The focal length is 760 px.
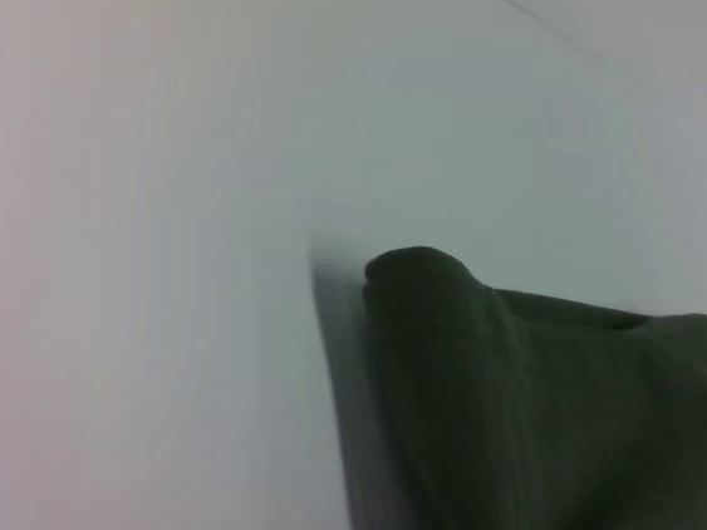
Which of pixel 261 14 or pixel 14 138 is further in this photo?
pixel 261 14

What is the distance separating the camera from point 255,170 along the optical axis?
0.231 m

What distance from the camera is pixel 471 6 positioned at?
366 mm

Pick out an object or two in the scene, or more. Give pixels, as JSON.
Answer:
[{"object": "shirt", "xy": [561, 430]}]

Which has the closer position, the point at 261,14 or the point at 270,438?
the point at 270,438

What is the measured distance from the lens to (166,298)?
19.3 cm

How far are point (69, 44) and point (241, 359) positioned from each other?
0.311 ft

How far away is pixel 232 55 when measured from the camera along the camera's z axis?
0.246m

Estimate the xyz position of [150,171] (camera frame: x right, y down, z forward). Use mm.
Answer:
(-54, -25, 206)

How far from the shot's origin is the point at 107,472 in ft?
0.542

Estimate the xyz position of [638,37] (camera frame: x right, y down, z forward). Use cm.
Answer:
(18.5, -14.8, 50.2)

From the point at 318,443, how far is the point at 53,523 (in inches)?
2.78

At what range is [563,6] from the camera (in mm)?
440

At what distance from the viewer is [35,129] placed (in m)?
0.189

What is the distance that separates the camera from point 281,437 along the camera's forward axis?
0.197m

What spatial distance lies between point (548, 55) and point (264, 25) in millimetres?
193

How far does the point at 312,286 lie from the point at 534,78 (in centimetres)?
20.9

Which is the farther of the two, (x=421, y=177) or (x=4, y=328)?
(x=421, y=177)
